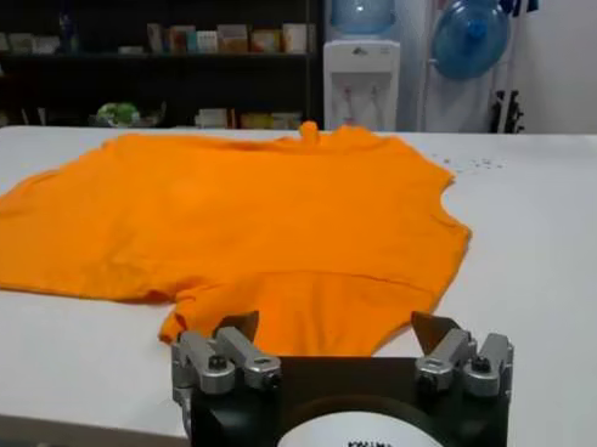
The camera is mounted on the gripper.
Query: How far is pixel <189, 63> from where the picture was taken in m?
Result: about 2.01 m
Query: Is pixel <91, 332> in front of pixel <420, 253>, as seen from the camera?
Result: yes
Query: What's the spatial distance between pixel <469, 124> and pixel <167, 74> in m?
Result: about 1.51 m
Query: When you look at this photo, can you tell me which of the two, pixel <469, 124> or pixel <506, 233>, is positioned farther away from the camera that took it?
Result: pixel <469, 124>
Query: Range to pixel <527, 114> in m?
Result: about 1.81 m
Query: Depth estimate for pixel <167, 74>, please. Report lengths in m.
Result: about 2.05 m
